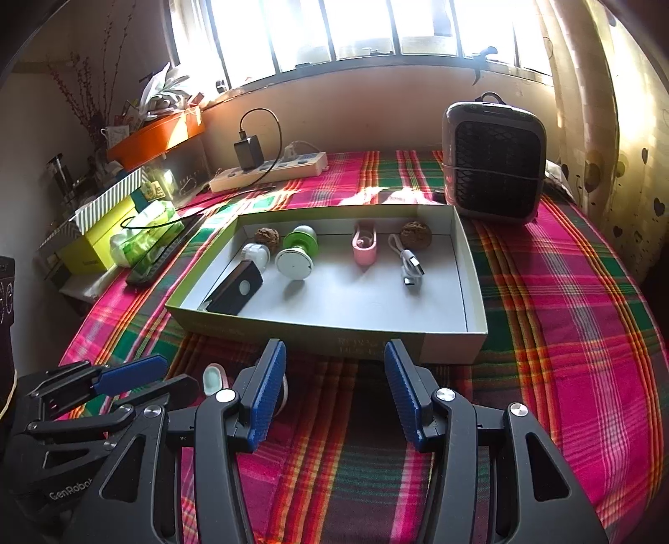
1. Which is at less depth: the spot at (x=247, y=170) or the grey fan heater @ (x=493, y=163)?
The grey fan heater @ (x=493, y=163) is nearer the lens.
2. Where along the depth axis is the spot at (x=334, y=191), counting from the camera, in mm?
It's roughly 361 mm from the lens.
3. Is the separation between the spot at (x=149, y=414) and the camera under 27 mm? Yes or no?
No.
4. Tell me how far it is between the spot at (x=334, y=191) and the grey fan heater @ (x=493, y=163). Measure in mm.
Around 225 mm.
